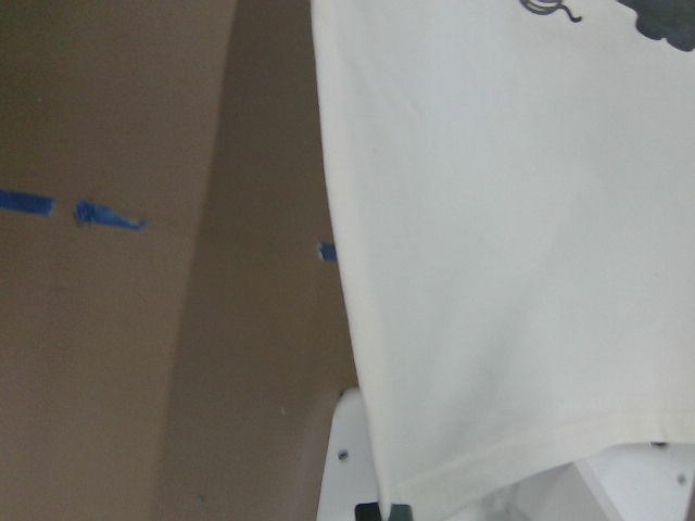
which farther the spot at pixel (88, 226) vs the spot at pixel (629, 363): the spot at pixel (629, 363)
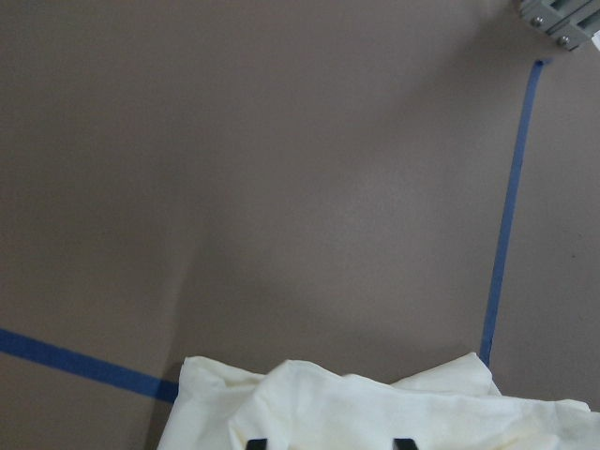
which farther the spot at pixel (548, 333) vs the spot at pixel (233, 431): the spot at pixel (548, 333)
